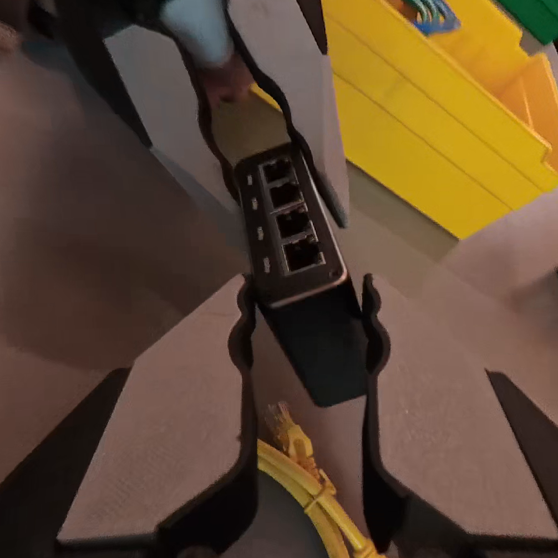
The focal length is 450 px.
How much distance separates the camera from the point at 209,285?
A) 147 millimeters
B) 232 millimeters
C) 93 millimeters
B) 232 millimeters

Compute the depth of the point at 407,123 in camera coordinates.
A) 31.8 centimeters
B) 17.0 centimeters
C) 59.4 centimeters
A) 31.8 centimeters

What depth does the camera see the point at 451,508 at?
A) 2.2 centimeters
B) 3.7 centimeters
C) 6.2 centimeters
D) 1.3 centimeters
C) 6.2 centimeters

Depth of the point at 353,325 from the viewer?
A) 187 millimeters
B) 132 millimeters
B) 132 millimeters

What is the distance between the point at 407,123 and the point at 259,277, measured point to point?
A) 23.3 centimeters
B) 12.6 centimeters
A) 23.3 centimeters

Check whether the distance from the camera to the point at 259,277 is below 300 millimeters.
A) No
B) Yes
B) Yes

